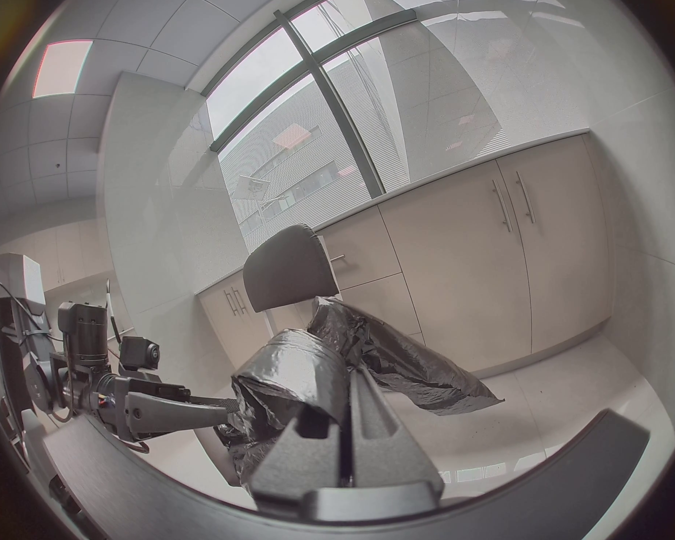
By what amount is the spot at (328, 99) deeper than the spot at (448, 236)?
396 mm

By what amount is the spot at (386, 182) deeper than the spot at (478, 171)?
552 mm

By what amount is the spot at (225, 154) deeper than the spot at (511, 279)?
910 mm

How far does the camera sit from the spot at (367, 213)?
559 mm

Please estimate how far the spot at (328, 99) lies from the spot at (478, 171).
993 mm

